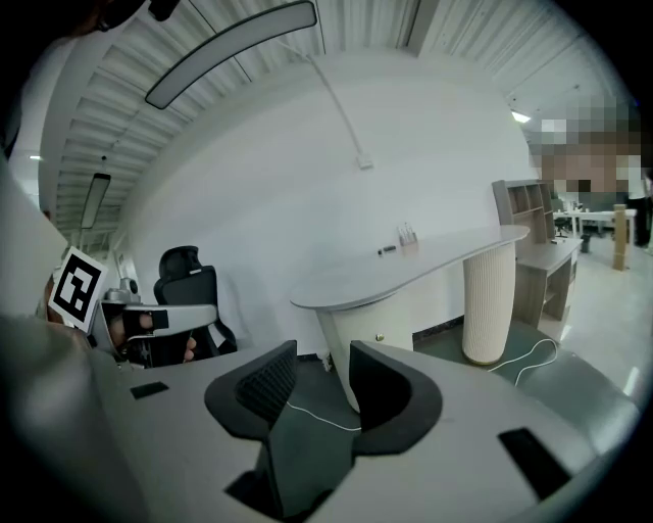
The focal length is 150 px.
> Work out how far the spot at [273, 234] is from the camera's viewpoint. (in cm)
~97.8 cm
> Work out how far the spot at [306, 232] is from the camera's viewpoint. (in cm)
~95.1 cm
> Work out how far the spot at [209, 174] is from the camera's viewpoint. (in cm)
~95.2 cm
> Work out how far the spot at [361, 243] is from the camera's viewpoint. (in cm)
~92.4 cm
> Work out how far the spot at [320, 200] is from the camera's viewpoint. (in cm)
~90.6 cm
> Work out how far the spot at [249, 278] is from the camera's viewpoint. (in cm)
~105.8 cm
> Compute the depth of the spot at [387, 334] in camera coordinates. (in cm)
~47.1 cm
